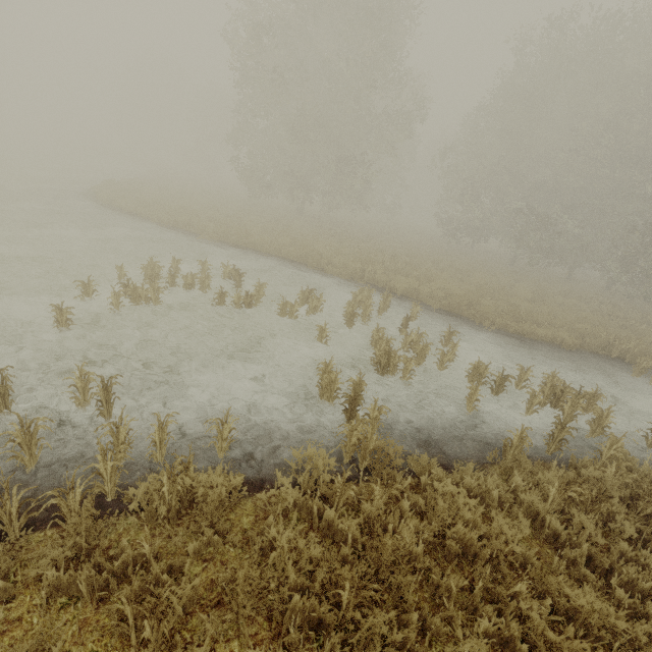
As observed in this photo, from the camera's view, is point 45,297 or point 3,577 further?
point 45,297

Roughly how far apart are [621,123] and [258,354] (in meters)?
25.1

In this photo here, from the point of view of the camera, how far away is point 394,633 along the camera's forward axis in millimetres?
2779

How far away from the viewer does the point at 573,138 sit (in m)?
22.9

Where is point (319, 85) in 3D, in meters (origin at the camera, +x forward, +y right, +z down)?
(24.05, -0.49, -17.77)

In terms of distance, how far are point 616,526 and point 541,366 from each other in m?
6.43

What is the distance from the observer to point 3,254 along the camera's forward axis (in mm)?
10141

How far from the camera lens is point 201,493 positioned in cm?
347

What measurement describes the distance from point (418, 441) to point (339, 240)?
16.5 m

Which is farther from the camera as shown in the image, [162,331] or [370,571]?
[162,331]

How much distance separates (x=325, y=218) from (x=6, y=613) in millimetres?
30664

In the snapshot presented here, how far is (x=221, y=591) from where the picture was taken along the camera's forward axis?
9.50ft

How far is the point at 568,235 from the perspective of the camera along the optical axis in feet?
74.6

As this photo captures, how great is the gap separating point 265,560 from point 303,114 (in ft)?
77.5

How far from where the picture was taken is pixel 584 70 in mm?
20078

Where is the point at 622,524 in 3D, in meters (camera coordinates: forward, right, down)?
(4.54, 4.14, 2.76)

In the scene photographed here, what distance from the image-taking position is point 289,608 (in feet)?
9.53

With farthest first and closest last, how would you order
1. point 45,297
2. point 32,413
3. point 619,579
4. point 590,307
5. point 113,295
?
point 590,307
point 45,297
point 113,295
point 32,413
point 619,579

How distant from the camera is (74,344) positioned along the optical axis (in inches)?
261

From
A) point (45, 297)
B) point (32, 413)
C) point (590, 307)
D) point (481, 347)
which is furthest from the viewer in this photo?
point (590, 307)

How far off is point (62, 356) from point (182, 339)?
221 cm
